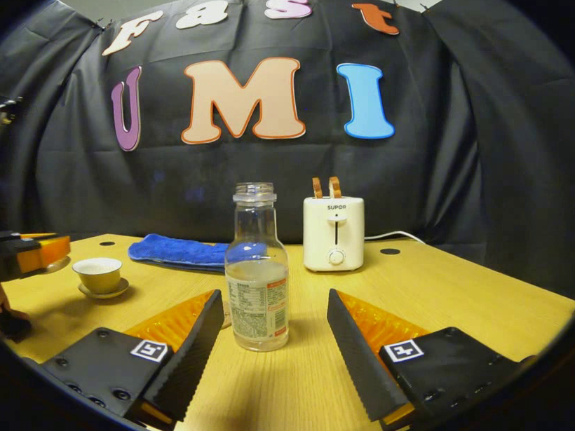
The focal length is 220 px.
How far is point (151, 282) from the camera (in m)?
0.384
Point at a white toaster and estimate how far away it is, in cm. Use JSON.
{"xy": [332, 214], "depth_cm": 46.4}
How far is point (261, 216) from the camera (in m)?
0.212
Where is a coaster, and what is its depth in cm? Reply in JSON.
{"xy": [124, 283], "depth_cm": 31.4}
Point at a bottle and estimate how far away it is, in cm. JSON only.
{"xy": [254, 251], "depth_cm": 20.3}
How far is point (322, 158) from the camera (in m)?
0.702
